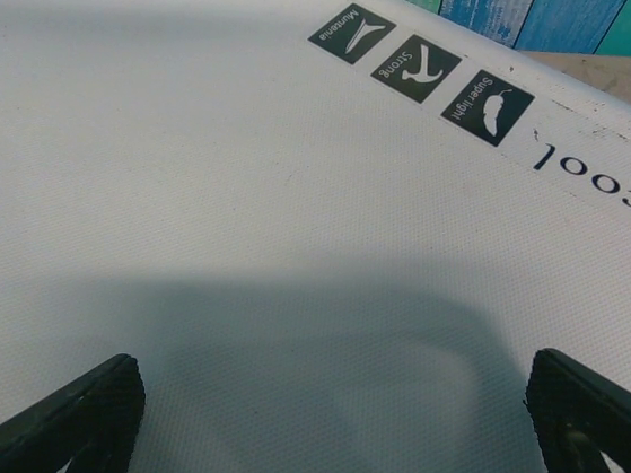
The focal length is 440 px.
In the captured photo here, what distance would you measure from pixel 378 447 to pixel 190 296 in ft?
0.179

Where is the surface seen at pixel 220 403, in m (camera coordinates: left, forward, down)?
(0.020, 0.095, 0.035)

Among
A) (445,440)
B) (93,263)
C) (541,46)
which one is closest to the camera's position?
(445,440)

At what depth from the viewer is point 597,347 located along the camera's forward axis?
0.337 ft

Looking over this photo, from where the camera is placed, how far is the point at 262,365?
0.099m

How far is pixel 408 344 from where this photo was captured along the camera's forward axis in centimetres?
10.2

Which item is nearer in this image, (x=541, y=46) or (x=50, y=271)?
(x=50, y=271)

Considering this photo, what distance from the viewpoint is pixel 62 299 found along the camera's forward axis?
107 millimetres

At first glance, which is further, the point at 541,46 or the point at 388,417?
the point at 541,46

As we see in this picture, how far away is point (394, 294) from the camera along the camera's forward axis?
10.9cm

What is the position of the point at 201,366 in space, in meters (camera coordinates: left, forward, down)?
(0.025, 0.099, 0.029)

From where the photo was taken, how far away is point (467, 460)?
0.295ft

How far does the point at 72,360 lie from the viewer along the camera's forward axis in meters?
0.101

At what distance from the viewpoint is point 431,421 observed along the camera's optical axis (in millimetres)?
93

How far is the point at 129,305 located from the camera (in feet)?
0.349

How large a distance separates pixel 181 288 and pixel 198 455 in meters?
0.038

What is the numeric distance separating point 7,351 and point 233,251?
0.178 feet

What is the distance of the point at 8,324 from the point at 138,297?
29 millimetres

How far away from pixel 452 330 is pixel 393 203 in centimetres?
3.8

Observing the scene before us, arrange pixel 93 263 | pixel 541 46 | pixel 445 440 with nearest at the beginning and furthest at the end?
pixel 445 440 < pixel 93 263 < pixel 541 46

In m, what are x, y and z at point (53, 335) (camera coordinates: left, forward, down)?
(0.060, 0.103, 0.023)

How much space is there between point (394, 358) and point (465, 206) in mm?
49
